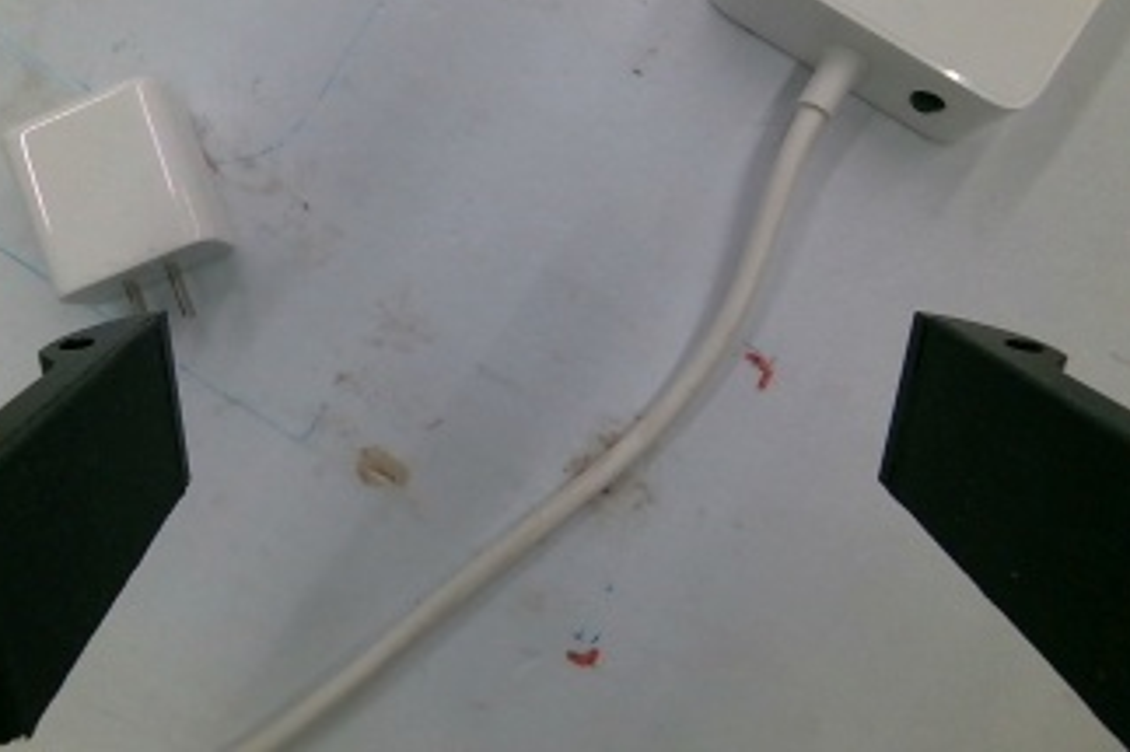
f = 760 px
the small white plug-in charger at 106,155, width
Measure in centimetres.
4.7 cm
